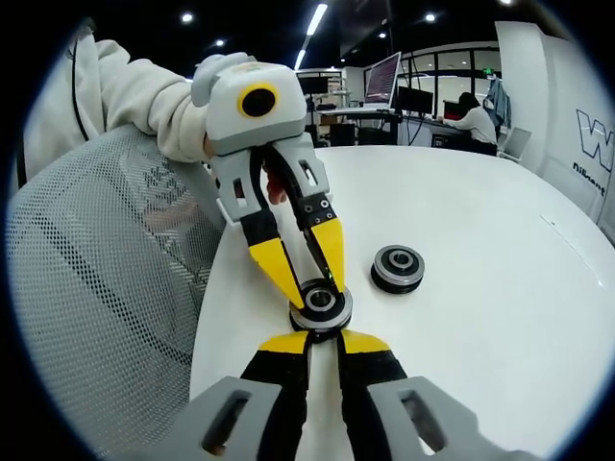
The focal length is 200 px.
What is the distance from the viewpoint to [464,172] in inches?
15.10

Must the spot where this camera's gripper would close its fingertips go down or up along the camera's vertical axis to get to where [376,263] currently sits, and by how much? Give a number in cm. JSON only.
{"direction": "up", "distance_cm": 4.1}

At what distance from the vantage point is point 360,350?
0.273ft

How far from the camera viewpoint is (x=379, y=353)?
79 mm

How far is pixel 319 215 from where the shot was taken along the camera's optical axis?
13.6 cm

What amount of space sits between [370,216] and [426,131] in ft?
6.580

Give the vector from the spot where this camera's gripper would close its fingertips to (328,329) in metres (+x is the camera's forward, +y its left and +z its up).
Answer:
(-0.010, -0.003, 0.005)

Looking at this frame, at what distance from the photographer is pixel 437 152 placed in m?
0.533

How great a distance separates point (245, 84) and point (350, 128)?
3516mm

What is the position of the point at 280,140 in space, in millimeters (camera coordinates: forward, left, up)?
(138, 27, 71)

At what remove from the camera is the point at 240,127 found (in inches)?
3.90

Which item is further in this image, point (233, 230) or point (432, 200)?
point (432, 200)

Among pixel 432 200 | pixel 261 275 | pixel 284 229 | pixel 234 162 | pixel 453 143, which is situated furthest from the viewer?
pixel 453 143

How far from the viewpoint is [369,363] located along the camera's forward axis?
72 mm

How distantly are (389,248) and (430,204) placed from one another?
0.150 m

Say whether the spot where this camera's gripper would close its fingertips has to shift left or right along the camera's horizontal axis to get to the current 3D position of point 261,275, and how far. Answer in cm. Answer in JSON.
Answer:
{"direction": "left", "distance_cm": 5.3}

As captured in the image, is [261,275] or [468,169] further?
[468,169]

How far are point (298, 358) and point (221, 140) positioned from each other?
0.120 meters

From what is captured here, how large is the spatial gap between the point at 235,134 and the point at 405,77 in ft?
16.601

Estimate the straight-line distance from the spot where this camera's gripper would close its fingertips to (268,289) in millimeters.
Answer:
59

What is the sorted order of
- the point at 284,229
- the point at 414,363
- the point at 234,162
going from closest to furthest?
the point at 414,363, the point at 234,162, the point at 284,229

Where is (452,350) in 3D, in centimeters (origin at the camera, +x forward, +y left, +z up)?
(10.0, -9.3, -7.8)

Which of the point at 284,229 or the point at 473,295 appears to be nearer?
the point at 473,295

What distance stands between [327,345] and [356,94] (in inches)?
205.62

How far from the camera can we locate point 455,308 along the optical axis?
12.6 centimetres

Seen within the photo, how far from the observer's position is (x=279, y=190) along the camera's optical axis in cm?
17.6

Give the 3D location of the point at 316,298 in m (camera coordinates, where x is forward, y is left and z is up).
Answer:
(0.128, 0.000, -0.040)
